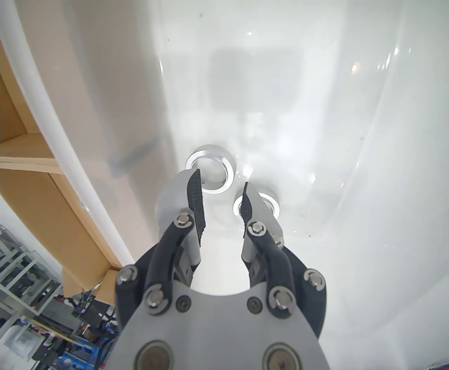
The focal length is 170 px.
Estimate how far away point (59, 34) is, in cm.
6.6
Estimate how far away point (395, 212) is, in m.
0.159
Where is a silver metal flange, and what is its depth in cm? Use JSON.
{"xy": [215, 153], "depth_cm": 15.7}
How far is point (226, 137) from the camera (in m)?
0.154
